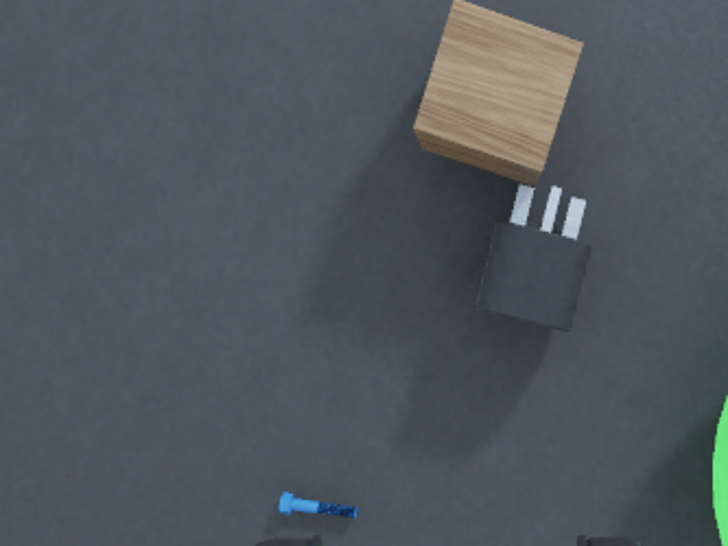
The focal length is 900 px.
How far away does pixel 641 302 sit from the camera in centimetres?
37.4

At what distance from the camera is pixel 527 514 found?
37.9cm

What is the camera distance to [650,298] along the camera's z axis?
1.224ft

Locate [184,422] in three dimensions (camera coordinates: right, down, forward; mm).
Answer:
(-72, 63, 398)

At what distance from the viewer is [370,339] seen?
38.8 centimetres

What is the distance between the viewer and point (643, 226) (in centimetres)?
37.4

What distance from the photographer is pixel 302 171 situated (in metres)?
0.393

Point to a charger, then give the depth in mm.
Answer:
(536,265), 341 mm

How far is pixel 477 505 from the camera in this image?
0.382m

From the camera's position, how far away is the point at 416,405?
1.265 feet

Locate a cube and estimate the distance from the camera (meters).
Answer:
(495, 92), 0.334 meters

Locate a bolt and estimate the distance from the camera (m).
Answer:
(313, 507), 0.384 m
